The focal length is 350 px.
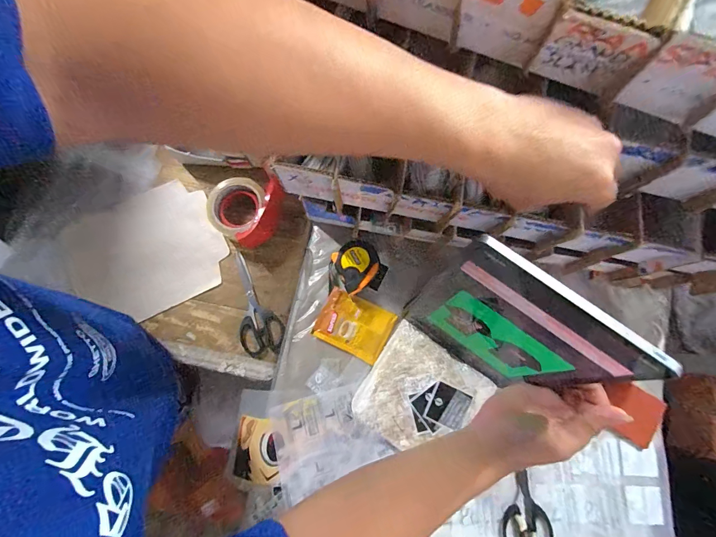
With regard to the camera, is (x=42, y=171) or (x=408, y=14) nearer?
(x=408, y=14)

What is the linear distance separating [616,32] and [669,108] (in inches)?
3.75

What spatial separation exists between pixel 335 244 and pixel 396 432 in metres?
0.30

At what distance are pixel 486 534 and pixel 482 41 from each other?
0.63 metres

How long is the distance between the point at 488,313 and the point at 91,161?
2.357 ft

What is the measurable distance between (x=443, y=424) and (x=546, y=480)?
0.25 meters

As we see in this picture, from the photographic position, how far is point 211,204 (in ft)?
1.90

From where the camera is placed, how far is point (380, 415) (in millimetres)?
441

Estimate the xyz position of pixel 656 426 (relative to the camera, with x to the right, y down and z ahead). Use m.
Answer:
(0.457, 0.242, 0.540)

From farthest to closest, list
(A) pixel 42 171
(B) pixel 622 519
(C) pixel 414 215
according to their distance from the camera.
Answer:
(A) pixel 42 171 > (B) pixel 622 519 > (C) pixel 414 215

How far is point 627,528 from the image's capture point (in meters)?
0.52

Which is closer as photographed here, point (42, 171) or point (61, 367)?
point (61, 367)

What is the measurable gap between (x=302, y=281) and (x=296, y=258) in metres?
0.05

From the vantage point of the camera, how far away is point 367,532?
314mm

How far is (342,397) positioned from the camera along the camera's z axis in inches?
21.73

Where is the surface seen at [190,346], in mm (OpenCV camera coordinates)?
(-281, 131, 590)

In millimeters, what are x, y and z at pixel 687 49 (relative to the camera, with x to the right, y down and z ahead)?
(203, -134, 217)

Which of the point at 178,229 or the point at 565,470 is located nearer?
the point at 565,470

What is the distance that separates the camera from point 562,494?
54.0 centimetres

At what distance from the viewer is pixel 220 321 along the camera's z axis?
23.52 inches

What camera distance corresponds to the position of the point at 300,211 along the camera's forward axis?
0.61m

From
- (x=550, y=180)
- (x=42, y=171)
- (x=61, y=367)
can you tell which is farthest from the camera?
(x=42, y=171)

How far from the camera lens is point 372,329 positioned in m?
0.56
